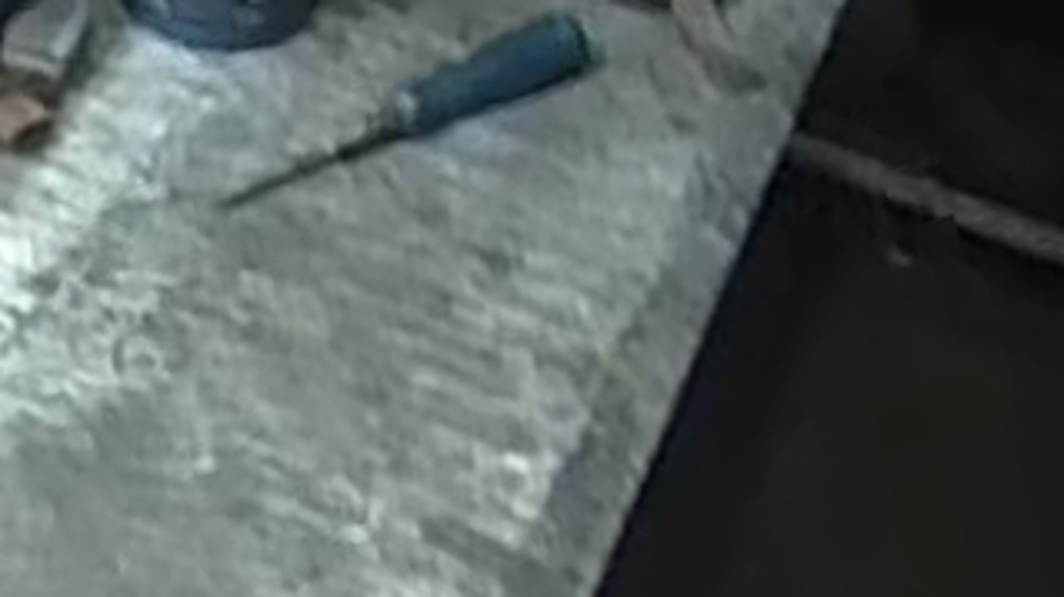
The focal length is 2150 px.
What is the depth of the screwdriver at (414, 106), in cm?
94.8
